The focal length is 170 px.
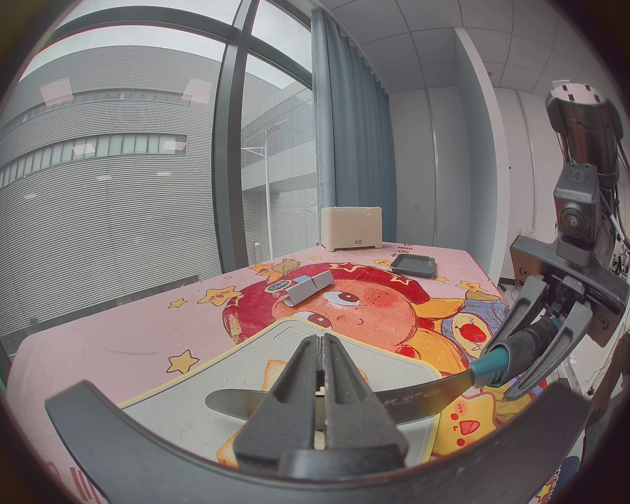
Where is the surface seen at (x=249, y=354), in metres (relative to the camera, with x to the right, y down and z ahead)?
(-0.069, 0.109, 0.159)

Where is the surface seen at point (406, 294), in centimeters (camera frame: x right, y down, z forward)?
(16.3, 7.6, 27.7)

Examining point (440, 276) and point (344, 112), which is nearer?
point (440, 276)

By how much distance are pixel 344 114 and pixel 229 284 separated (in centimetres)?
123.1

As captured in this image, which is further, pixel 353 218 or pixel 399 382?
pixel 353 218

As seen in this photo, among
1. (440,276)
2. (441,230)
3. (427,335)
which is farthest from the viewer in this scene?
(441,230)

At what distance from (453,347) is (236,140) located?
2.958ft

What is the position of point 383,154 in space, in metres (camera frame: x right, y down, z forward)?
(0.842, -1.201, 1.854)

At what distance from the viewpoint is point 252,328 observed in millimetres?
204

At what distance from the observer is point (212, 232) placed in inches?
29.43

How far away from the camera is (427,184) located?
2163mm

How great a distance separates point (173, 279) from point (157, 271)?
0.08 meters

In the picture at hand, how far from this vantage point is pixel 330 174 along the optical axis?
3.266 feet

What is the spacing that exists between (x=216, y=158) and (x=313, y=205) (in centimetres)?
74.8

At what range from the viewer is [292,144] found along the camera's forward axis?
1.03 metres

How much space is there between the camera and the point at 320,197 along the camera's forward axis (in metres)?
1.07

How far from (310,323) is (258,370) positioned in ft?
0.30

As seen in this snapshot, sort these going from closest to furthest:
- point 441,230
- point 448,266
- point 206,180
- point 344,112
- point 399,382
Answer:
point 399,382, point 448,266, point 206,180, point 344,112, point 441,230

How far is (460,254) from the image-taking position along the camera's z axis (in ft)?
1.66

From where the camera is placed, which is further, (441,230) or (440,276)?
(441,230)

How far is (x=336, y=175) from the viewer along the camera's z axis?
1.03 metres

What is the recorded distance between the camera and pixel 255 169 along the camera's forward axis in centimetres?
85.7

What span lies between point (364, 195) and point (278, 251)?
0.94m
